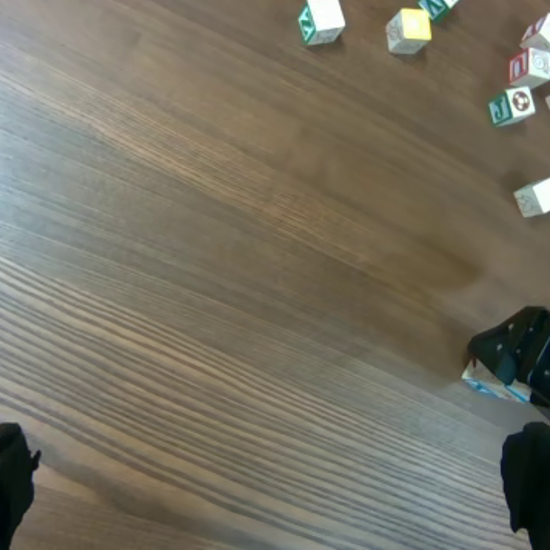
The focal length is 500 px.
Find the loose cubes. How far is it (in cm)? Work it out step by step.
Location: (526, 68)
Edge pixels: (530, 48), (530, 87)
Size in the image = 87 - 48 = 39 px
Actual size ≈ 3.9 cm
Distance from the camera = focal length * actual size / size in the image = 500 * 3.9 / 39 = 50.0 cm
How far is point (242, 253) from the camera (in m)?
0.445
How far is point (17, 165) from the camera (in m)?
0.398
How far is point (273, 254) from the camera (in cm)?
45.3
